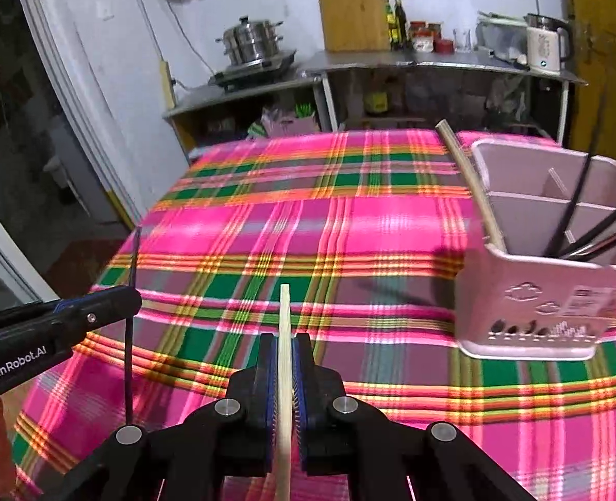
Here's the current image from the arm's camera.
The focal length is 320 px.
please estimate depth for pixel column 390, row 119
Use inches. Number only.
56.0
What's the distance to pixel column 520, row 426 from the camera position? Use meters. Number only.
0.171
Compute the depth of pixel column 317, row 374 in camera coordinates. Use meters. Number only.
0.092
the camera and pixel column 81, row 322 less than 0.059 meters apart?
no
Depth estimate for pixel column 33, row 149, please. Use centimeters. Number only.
213.8
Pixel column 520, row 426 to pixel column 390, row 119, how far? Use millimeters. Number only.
1487
